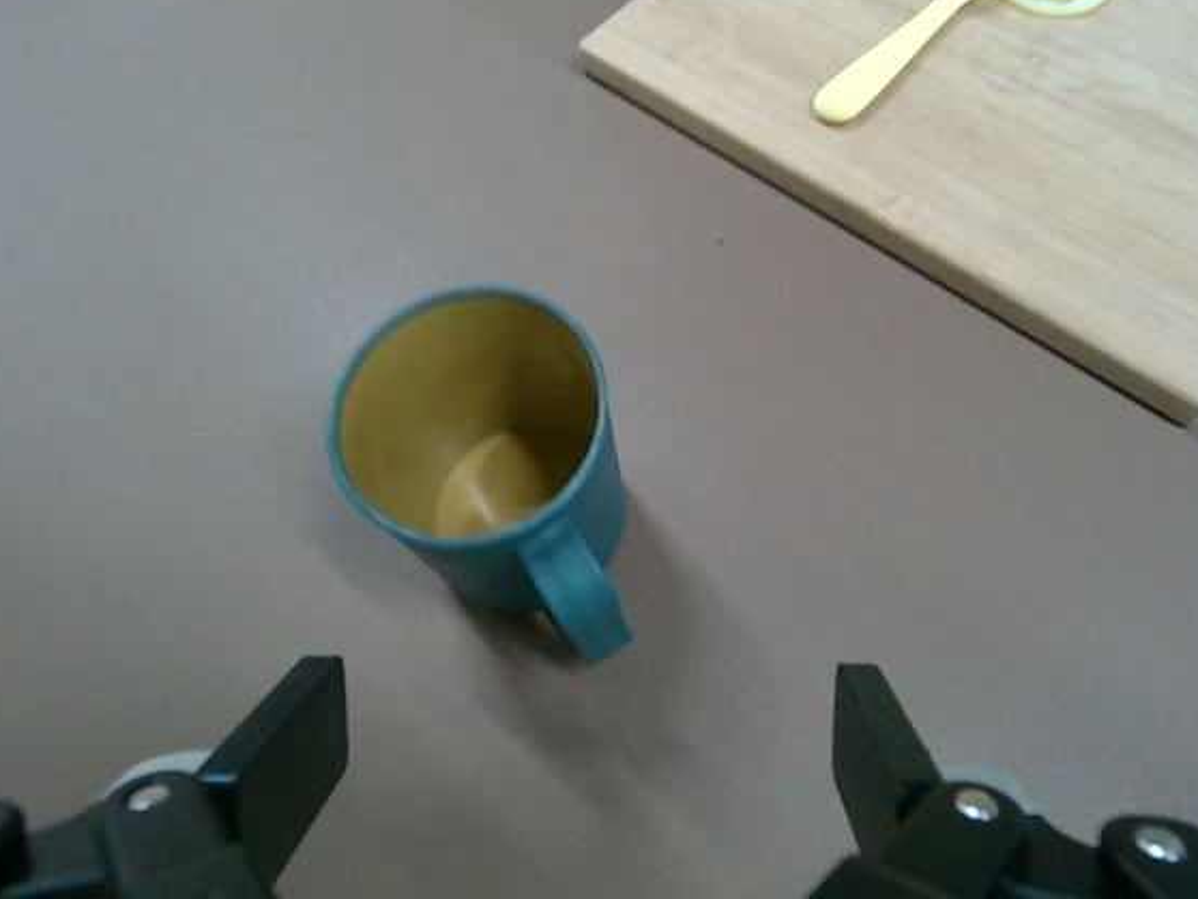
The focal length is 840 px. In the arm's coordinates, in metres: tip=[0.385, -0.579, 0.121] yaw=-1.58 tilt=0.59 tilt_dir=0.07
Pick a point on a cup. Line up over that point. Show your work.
Cup: pixel (484, 447)
Where the gripper would land: (637, 762)
Gap right in the picture ≈ -0.058 m
Gap up in the picture ≈ 0.112 m
Picture right, in the arm's axes = (cos(yaw), sin(yaw)) = (cos(-1.58), sin(-1.58)) = (-0.009, -1.000)
Picture up, in the arm's axes = (-sin(yaw), cos(yaw)) = (1.000, -0.009)
Move = gap right · picture right + gap up · picture up = -0.058 · (-0.009, -1.000) + 0.112 · (1.000, -0.009) = (0.113, 0.057) m
New position = tip + move = (0.385, -0.579) + (0.113, 0.057) = (0.498, -0.522) m
Length of the move = √(0.113² + 0.057²) = 0.127 m
Lined up to begin with (within 0.02 m)? 0.127 ≥ 0.02, so no
